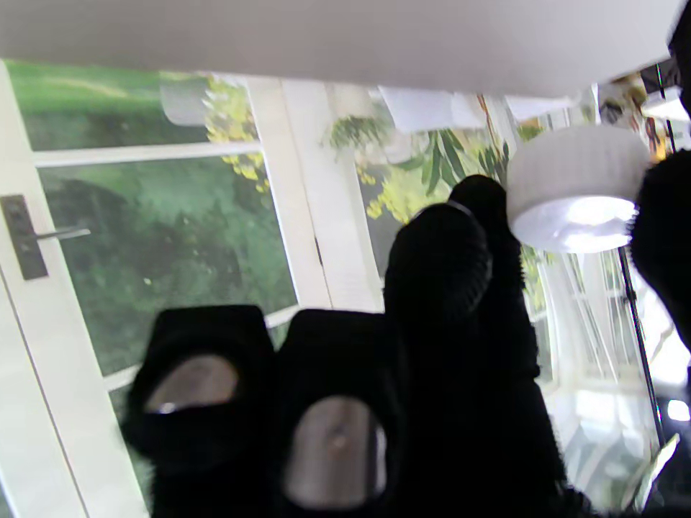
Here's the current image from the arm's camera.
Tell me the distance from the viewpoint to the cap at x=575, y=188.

Estimated at 76 millimeters.

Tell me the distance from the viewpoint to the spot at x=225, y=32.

Estimated at 376 millimeters.

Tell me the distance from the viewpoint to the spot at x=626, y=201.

Estimated at 73 millimeters.

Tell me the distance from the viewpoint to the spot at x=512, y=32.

Estimated at 501 millimeters.

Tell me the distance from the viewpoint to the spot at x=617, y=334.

Estimated at 1136 millimeters.

